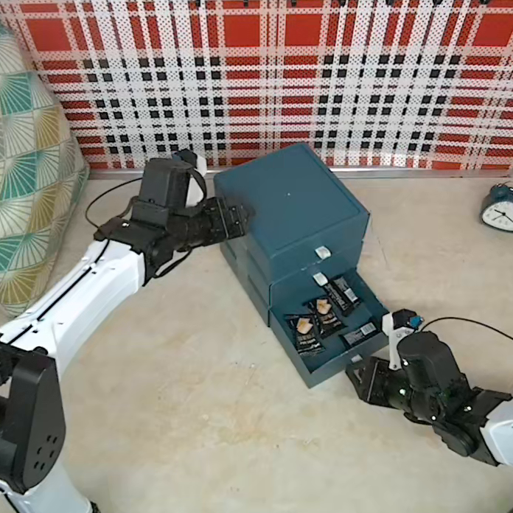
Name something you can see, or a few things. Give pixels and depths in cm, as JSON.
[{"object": "teal alarm clock", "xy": [505, 206], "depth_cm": 109.3}]
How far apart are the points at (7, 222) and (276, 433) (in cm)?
56.7
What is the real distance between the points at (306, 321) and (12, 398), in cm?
59.4
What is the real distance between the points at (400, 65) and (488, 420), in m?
0.72
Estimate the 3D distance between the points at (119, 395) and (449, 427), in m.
0.53
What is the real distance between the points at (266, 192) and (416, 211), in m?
0.47
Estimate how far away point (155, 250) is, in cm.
64.4
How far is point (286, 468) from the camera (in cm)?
83.8
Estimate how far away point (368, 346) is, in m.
0.90
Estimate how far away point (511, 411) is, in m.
0.62
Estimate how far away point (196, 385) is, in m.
0.92
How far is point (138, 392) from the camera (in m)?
0.91
